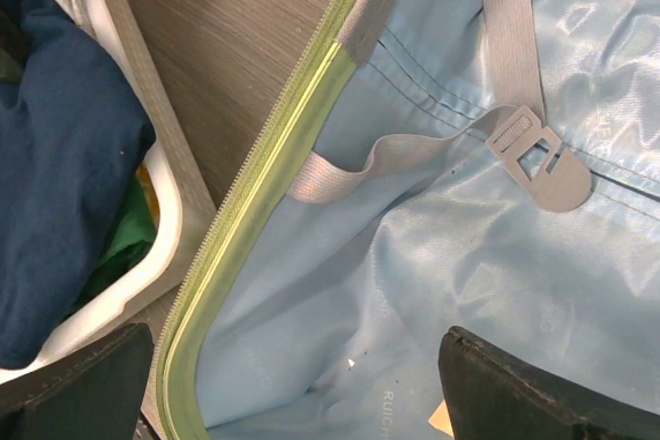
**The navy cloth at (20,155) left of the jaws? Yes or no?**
yes

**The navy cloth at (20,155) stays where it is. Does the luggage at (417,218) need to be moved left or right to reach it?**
left

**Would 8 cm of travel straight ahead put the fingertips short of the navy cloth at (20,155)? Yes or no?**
yes

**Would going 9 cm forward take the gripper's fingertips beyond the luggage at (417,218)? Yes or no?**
no

